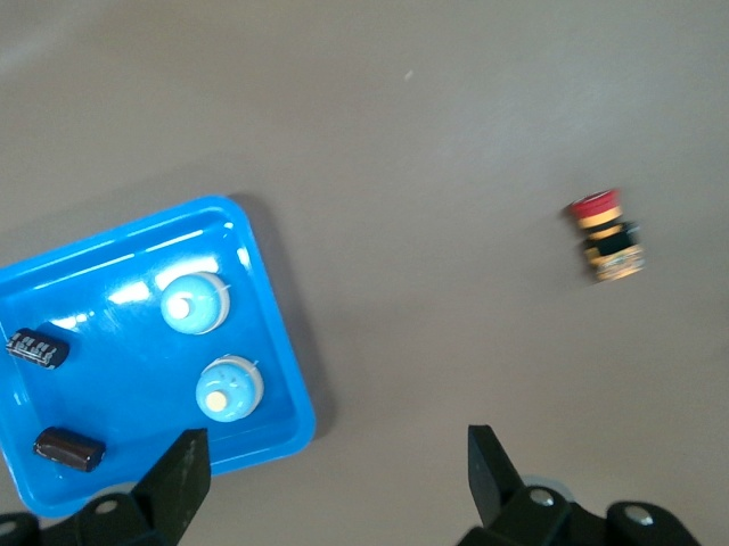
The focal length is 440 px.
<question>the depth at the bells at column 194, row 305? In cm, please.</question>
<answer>It's 41.7 cm away.</answer>
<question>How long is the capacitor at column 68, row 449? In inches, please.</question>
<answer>I'd say 2.6 in.</answer>
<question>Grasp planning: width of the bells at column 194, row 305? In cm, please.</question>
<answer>Roughly 6.3 cm.</answer>
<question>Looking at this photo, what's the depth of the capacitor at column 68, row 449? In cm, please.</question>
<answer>45.2 cm, roughly.</answer>
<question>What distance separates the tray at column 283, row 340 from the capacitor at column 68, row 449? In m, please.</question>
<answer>Around 0.260 m.</answer>
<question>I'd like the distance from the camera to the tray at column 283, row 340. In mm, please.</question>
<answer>It's 421 mm away.</answer>
